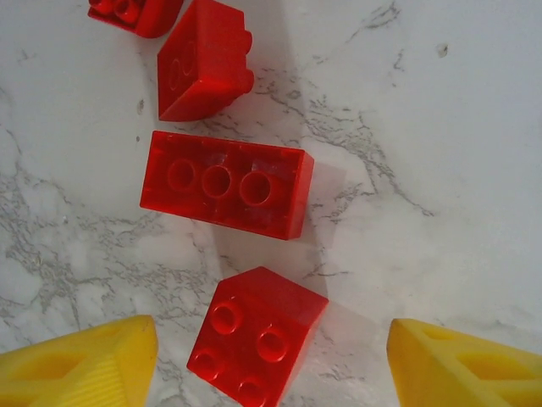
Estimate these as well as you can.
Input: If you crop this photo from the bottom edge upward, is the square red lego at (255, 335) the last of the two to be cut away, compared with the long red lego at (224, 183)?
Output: No
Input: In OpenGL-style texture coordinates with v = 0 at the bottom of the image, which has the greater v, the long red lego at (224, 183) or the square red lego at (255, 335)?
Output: The long red lego
